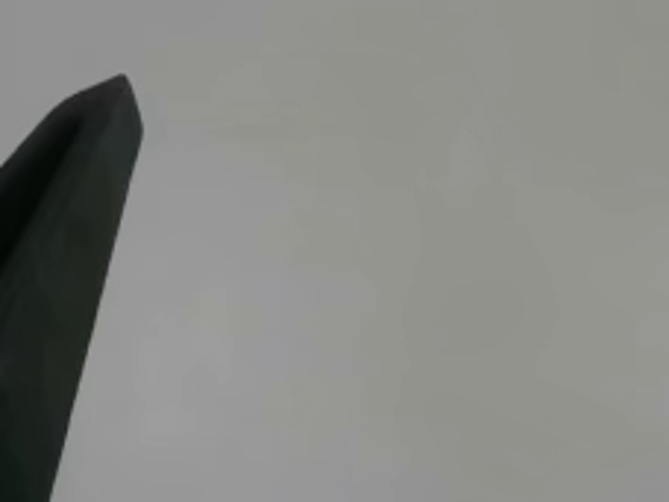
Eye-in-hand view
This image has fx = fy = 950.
the surface at (189, 201) depth from viewpoint: 31.3cm
line length the surface at (638, 262) to the surface at (362, 409): 9.5cm
nearer of the surface at (180, 113) and the surface at (423, 485): the surface at (423, 485)
the surface at (409, 233) depth from viewpoint: 29.6cm
closer one (the surface at (362, 409), the surface at (435, 42)): the surface at (362, 409)
the surface at (638, 262) depth from viewpoint: 28.2cm
distance between the surface at (180, 113) and the surface at (409, 233): 10.0cm
